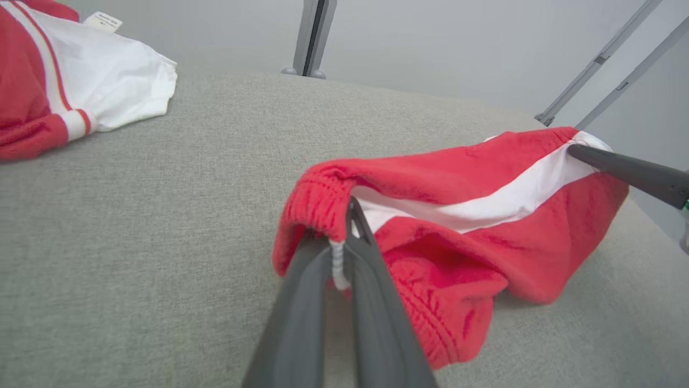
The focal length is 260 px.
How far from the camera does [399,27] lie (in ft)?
2.14

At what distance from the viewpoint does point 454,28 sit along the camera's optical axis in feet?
2.26

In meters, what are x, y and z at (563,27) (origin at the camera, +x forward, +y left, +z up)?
(0.773, -0.671, 0.484)

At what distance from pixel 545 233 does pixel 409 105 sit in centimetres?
25.0

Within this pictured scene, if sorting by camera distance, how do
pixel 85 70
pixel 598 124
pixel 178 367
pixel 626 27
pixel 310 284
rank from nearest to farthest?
pixel 310 284 < pixel 178 367 < pixel 85 70 < pixel 626 27 < pixel 598 124

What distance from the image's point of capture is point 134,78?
23.6cm

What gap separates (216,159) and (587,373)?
33.1cm

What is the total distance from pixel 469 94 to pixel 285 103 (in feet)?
2.60

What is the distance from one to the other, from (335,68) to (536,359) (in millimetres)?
687

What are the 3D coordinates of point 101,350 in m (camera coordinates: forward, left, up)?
(0.120, 0.116, -0.078)

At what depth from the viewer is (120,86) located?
0.22 m

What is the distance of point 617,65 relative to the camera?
953 mm

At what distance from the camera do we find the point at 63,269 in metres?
0.14

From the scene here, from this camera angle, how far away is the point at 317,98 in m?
0.33

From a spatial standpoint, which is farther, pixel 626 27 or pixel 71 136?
pixel 626 27

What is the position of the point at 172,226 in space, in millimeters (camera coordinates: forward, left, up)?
(167, 109, -26)

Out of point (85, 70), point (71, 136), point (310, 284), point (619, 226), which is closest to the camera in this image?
point (310, 284)

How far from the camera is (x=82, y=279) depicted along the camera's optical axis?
135 mm

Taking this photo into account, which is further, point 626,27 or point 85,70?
point 626,27

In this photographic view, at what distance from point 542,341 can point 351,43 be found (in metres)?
0.67

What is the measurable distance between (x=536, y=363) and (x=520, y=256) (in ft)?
0.25

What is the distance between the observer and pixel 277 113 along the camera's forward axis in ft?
0.92

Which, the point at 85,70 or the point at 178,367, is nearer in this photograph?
the point at 178,367
